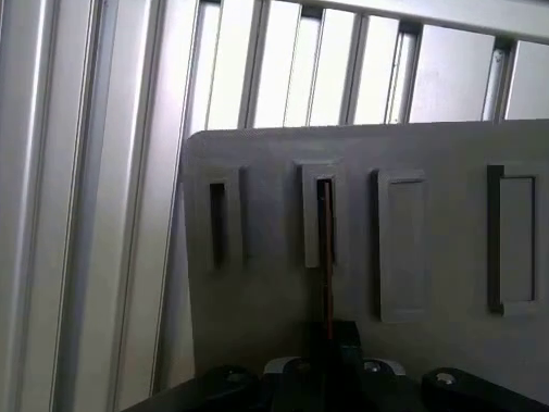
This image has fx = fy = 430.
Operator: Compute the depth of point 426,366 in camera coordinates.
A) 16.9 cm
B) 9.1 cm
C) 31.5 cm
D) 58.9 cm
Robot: A
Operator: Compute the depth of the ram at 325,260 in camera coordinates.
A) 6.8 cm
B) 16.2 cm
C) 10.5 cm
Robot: B
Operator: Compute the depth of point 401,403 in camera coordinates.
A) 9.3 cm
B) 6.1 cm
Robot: A
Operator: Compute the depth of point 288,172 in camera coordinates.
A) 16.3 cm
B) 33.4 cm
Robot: A
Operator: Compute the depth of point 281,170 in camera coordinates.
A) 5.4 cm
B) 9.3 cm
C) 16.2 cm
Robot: C
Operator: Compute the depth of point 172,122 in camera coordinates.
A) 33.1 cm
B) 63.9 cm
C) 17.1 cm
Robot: C
